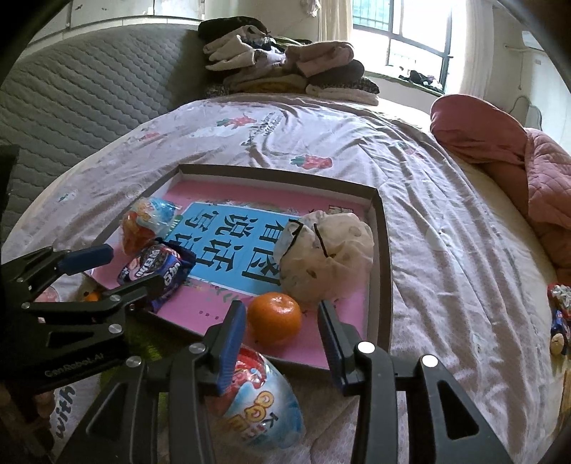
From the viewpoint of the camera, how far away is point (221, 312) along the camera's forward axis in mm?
170

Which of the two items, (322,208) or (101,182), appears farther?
(101,182)

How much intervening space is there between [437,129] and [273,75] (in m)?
0.90

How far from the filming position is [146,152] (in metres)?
0.41

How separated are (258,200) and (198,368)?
239mm

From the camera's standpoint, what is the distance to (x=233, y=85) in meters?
0.98

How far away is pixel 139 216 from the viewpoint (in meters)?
0.19

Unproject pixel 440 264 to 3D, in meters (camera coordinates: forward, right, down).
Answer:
(0.203, 0.179, 0.017)

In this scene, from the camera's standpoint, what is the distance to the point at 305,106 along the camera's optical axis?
25.32 inches

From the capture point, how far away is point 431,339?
149 mm

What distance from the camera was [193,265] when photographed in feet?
0.60

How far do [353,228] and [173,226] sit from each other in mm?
208

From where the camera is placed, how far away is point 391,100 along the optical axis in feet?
6.38

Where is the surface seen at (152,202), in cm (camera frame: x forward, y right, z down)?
(20.2, -14.2, -5.1)

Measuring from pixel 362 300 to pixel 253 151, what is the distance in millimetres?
333

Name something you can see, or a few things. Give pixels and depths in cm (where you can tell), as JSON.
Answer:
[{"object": "small orange mandarin", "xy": [273, 317], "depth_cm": 13.7}, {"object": "pink quilt", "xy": [518, 160]}]

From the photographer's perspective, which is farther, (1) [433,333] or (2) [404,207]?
(2) [404,207]
